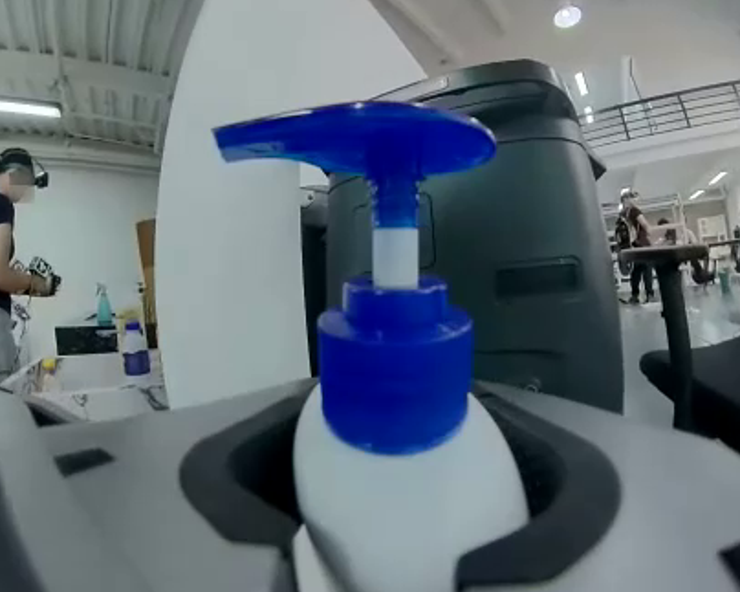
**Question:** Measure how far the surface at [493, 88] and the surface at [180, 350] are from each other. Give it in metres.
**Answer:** Roughly 0.613 m.

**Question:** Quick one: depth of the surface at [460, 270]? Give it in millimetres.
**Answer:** It's 398 mm away.

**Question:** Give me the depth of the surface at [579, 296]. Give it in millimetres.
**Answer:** About 332 mm.

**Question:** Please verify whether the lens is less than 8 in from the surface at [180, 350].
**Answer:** No

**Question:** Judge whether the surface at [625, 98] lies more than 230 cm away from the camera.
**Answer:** Yes

